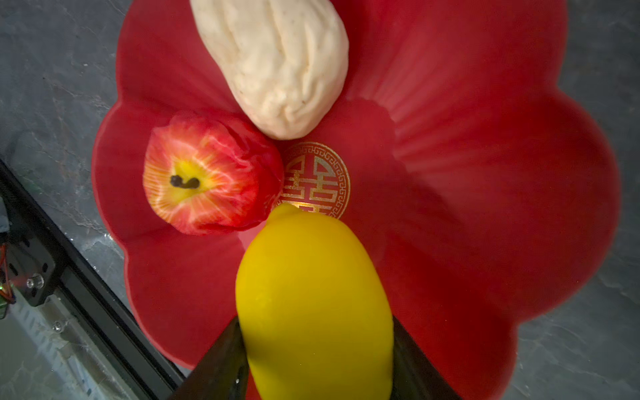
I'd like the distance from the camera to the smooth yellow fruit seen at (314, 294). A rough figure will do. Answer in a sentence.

In this image, the depth of the smooth yellow fruit seen at (314, 294) is roughly 7 cm.

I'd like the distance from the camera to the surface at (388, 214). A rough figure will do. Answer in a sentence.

In this image, the depth of the surface at (388, 214) is roughly 15 cm.

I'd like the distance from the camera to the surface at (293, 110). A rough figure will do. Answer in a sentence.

In this image, the depth of the surface at (293, 110) is roughly 10 cm.

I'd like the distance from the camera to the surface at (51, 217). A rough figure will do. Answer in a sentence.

In this image, the depth of the surface at (51, 217) is roughly 23 cm.

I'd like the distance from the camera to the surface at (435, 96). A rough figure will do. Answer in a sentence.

In this image, the depth of the surface at (435, 96) is roughly 12 cm.

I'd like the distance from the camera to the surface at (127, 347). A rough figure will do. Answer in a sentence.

In this image, the depth of the surface at (127, 347) is roughly 22 cm.

